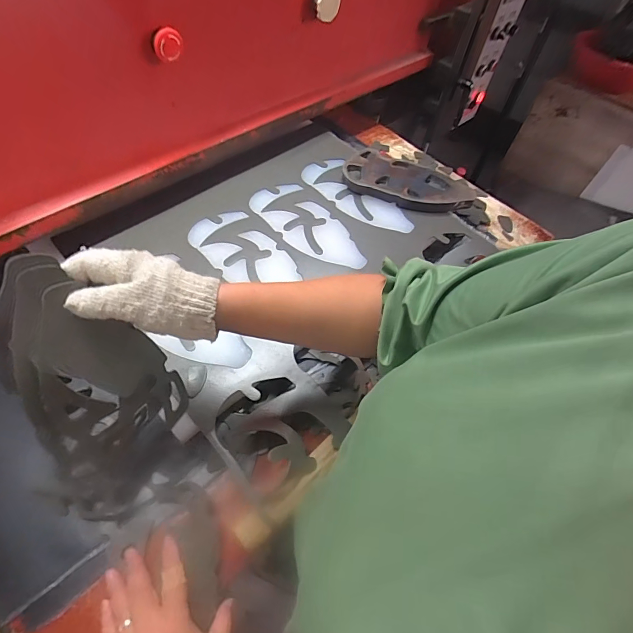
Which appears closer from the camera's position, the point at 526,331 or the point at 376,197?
the point at 526,331

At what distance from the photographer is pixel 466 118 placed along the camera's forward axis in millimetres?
1197

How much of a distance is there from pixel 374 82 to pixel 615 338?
32.34 inches

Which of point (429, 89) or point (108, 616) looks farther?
point (429, 89)

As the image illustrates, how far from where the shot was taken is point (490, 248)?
2.241 ft

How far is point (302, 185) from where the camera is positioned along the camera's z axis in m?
0.721

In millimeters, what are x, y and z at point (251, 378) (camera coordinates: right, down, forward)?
(-83, 81, 495)

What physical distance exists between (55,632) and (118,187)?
530mm

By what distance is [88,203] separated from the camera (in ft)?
1.787

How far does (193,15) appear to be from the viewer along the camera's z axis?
72.8 cm

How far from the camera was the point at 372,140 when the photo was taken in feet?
3.008

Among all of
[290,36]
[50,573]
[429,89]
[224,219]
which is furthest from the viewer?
[429,89]

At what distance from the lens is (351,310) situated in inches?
15.13

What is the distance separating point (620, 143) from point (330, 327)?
2.494 metres

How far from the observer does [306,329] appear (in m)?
0.386

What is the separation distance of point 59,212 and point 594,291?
61.0cm

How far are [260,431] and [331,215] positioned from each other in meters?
0.402

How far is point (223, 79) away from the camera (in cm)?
87.1

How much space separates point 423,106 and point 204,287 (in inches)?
39.35

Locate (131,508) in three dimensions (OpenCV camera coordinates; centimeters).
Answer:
(-20.6, 21.3, 42.6)

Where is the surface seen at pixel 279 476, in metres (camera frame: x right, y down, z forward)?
(-0.042, 0.183, 0.438)

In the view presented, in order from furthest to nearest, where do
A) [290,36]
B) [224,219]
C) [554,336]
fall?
[290,36]
[224,219]
[554,336]
